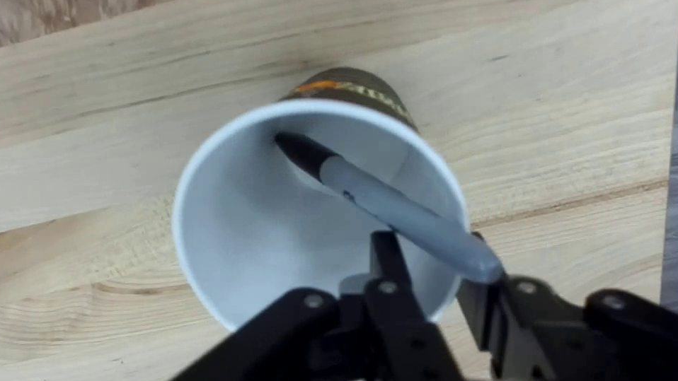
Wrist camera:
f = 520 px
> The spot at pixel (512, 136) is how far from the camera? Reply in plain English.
Depth: 26.2 centimetres.
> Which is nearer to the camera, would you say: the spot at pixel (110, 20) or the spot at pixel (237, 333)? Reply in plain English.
That's the spot at pixel (237, 333).
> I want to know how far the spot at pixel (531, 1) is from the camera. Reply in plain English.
23.4 centimetres or so.
